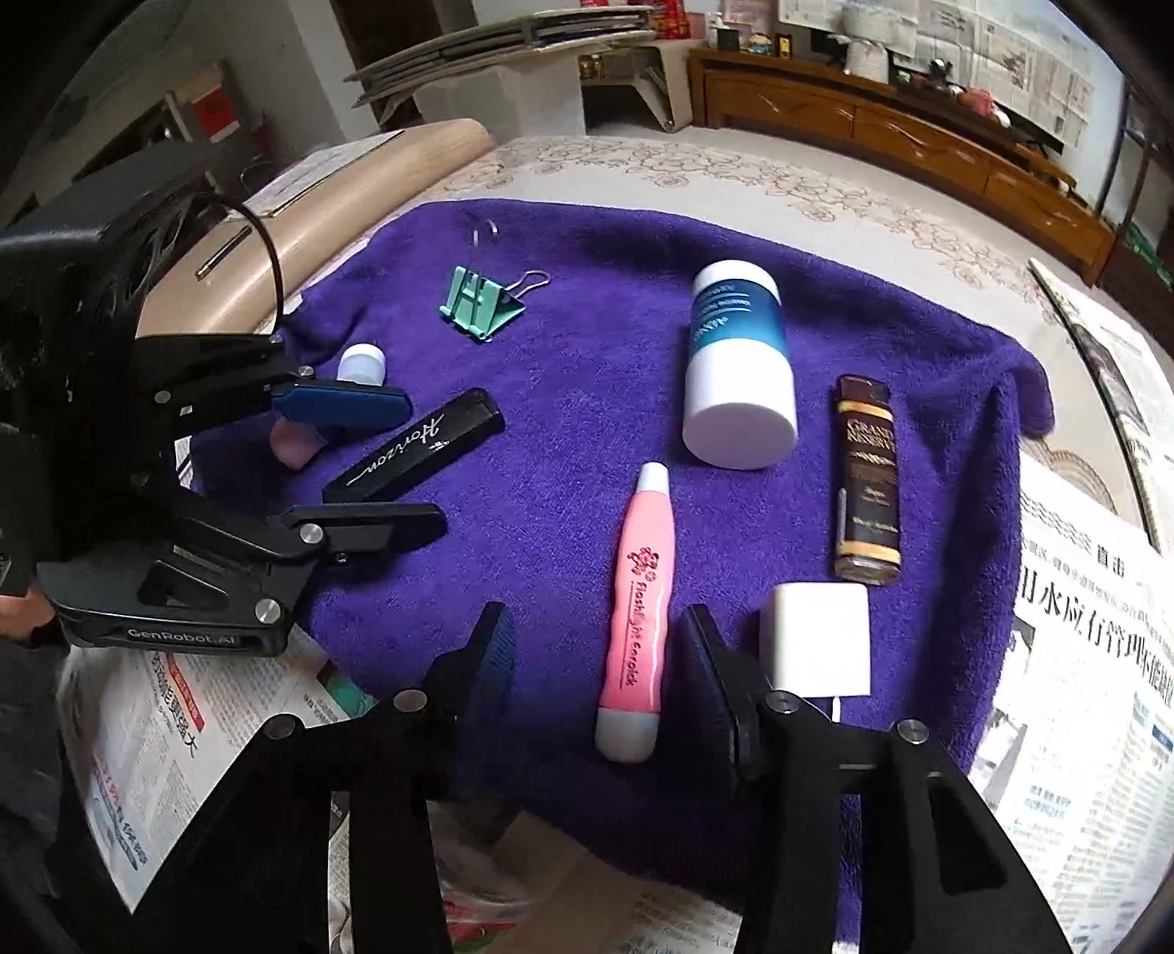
Q1. For the white charger plug and the pink eraser to be equally far from the camera by moving only the pink eraser, should the pink eraser go away from the camera or toward the camera?
A1. toward the camera

Q2. If one person said the white charger plug is left of the pink eraser and another said the pink eraser is left of the white charger plug, which claim would be right, the second claim or the first claim?
A2. the second claim

Q3. Which side of the photo, top or bottom, should a crop start from so that the white charger plug disappears before the pink eraser?
A3. bottom

Q4. With columns numbered from the right edge, is the column shift that would bring the white charger plug to the centre negative or positive?
A4. positive

Q5. A speaker who always confuses left and right asks for 'the left one' of the pink eraser and the white-and-teal bottle near (739, 375) in this picture. Which do they actually want, the pink eraser or the white-and-teal bottle near (739, 375)?
A5. the white-and-teal bottle

